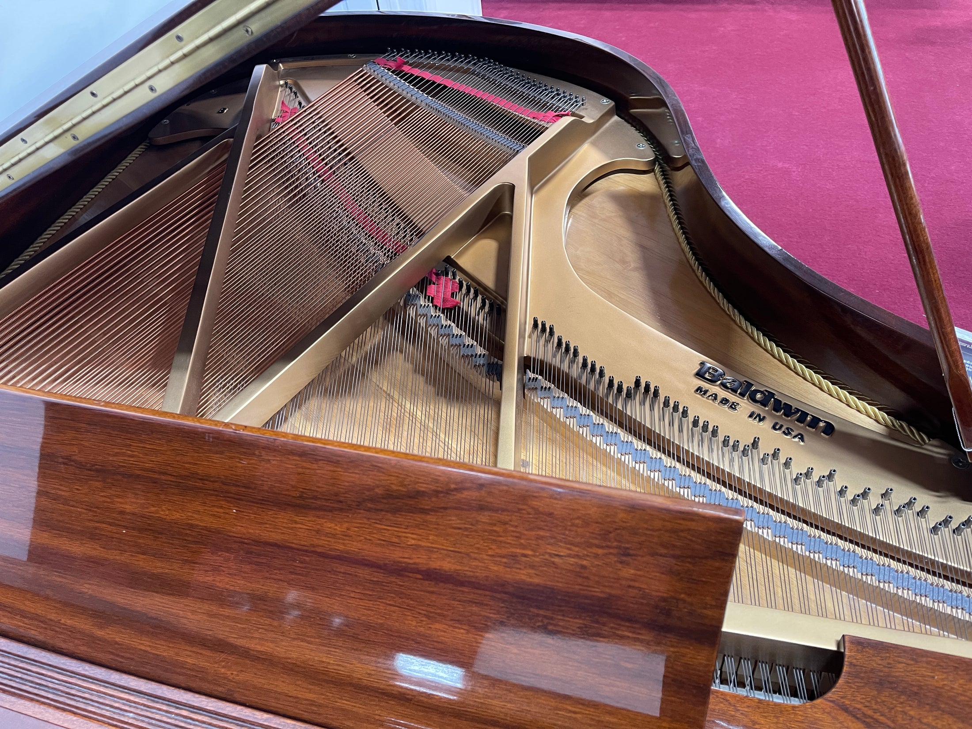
For the braided gold cord at pixel (762, 336), is its width over 0.04 meters?
No
Guess how far the braided gold cord at pixel (762, 336) is from the lens. (in m) Roughly is fine.
Roughly 1.6 meters
